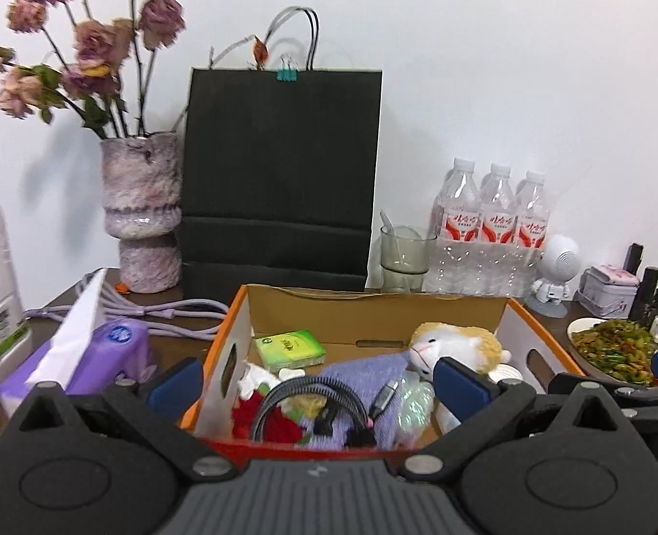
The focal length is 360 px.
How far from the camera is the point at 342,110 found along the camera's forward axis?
415mm

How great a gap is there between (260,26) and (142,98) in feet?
0.71

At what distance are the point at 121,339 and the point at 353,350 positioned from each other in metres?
0.26

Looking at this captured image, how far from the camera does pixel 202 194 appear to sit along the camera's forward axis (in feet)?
1.47

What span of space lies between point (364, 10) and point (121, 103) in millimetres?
376

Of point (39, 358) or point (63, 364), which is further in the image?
point (39, 358)

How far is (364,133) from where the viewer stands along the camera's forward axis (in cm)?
41.9

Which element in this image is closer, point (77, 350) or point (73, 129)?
point (77, 350)

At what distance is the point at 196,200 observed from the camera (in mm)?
450

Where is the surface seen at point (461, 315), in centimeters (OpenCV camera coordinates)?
(16.2, 5.8, 42.2)

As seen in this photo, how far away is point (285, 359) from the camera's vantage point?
366 millimetres

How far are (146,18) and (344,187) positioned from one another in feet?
1.08

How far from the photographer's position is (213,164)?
17.26 inches

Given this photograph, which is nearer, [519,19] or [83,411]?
[83,411]

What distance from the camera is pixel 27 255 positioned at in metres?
0.62

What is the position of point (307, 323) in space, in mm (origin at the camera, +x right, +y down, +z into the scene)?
(-25, 66, 422)

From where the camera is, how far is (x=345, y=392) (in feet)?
0.82

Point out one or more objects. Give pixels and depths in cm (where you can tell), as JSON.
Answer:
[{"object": "green tissue pack", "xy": [289, 348], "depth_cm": 38.0}, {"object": "purple cloth", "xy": [360, 373], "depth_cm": 31.0}, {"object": "glass", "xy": [406, 257]}, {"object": "coiled dark cable", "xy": [306, 397]}, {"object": "black paper bag", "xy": [280, 174], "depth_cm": 44.5}]
